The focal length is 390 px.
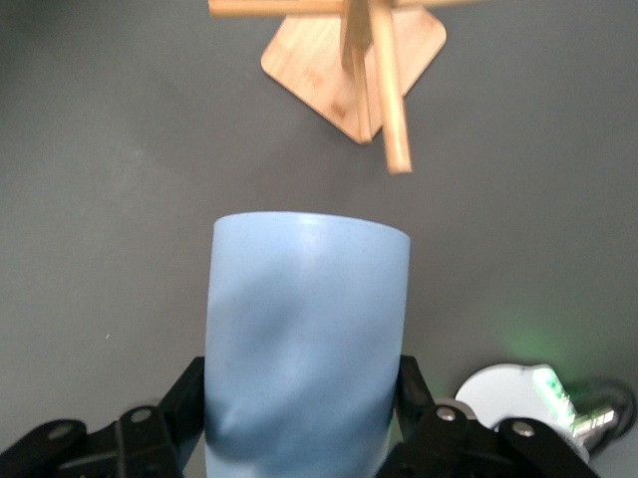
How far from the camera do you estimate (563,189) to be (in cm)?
50.2

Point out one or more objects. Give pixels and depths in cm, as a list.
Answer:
- cup (305, 340): 11.7 cm

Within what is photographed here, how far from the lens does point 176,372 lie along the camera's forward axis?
60.5cm

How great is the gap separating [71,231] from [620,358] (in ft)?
2.715

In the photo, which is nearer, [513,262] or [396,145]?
[396,145]

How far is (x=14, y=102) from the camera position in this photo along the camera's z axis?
1.584 feet

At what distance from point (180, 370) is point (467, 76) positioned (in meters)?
0.584

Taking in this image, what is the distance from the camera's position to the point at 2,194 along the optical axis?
521mm

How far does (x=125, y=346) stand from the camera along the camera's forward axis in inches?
23.29

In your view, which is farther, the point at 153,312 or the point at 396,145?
the point at 153,312

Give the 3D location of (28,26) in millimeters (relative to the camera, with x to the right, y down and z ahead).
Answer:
(-349, -255, 456)

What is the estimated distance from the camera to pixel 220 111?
0.481m

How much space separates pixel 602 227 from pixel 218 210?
0.520 metres

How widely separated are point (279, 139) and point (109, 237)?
0.911 ft

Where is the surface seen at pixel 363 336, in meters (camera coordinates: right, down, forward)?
(0.013, 0.030, 0.122)

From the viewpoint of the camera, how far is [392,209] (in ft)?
1.694

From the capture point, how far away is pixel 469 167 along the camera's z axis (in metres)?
0.497
